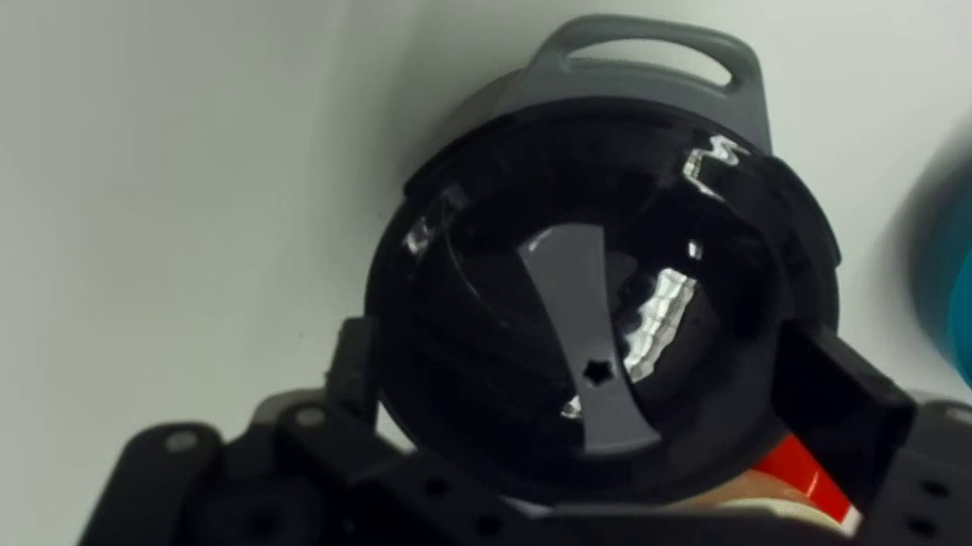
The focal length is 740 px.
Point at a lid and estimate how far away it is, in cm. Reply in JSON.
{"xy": [608, 248], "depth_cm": 16.7}
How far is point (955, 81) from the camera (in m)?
0.24
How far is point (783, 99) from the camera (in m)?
0.24
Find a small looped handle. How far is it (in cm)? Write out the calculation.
Location: (559, 77)
Opposite edges: (532, 61), (764, 94)
Span in pixels = √((764 - 532)² + (94 - 61)²) = 234 px
Physical span ≈ 5.1 cm
Distance from the camera = focal length · physical span / span in pixels = 740 · 5.1 / 234 = 16.1 cm
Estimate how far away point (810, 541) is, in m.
0.09
